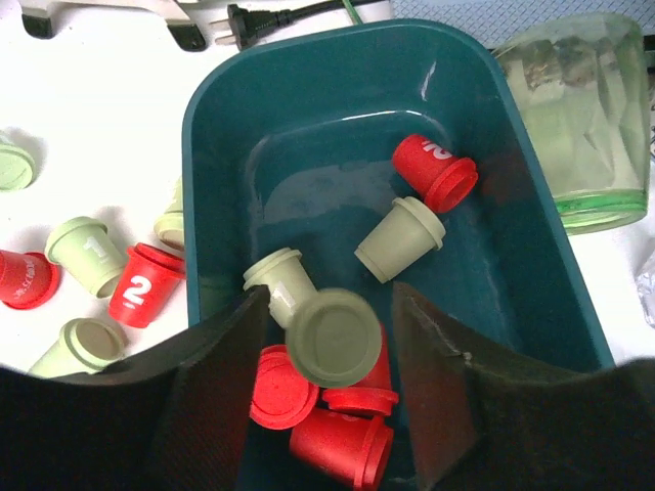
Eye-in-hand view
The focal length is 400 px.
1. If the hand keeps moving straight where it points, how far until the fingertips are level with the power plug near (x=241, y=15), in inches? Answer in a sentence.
Ignoring sideways offset, the power plug near (x=241, y=15) is ahead of the fingertips along the gripper's pointing direction by 8.9 inches.
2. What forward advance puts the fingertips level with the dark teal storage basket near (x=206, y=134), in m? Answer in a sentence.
Along the gripper's pointing direction, the dark teal storage basket near (x=206, y=134) lies ahead of the fingertips by 0.104 meters.
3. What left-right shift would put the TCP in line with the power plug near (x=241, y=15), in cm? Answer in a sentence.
The lateral move that lines the hand up with the power plug near (x=241, y=15) is 5.8 centimeters left.
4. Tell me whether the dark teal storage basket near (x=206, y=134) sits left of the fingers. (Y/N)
Y
